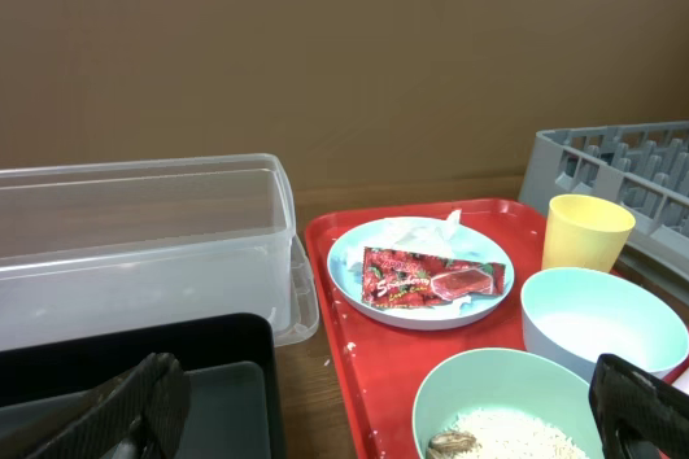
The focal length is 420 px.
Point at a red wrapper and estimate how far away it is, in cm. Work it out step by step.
Pixel: (410, 279)
Opposite edges: (364, 277), (503, 283)
Span in the image = √((503 − 364)² + (283 − 277)²) = 139 px
Physical span ≈ 13.0 cm
Distance = focal length × physical span / span in the image = 420 × 13.0 / 139 = 39.3 cm
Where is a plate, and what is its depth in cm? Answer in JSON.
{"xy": [474, 247], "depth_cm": 46.9}
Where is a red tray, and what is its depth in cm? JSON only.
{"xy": [387, 355], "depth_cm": 33.5}
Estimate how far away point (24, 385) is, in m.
0.28
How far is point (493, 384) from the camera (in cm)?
28.2
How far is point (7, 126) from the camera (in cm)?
47.0
